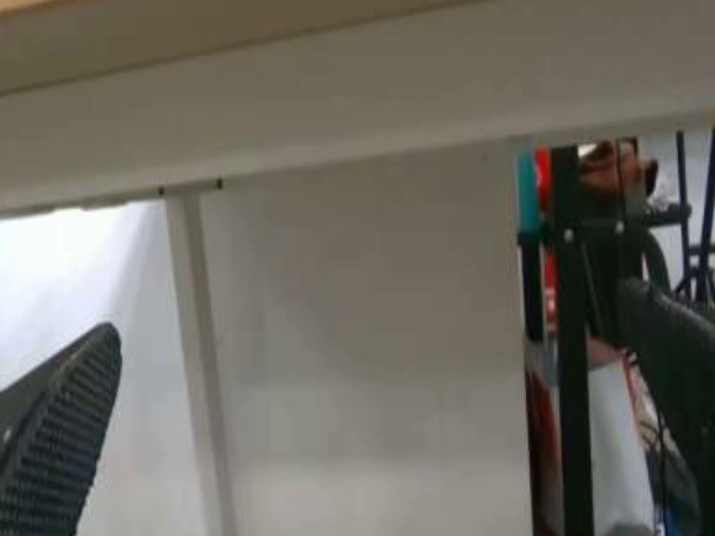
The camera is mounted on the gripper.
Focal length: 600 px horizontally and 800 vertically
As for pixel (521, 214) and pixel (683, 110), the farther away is pixel (521, 214).
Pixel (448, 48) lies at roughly 26.5 cm from the camera.
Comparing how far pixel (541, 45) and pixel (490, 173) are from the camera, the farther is pixel (490, 173).
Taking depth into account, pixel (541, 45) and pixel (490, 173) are 56.9 cm apart.
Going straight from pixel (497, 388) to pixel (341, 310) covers 23.1 cm.
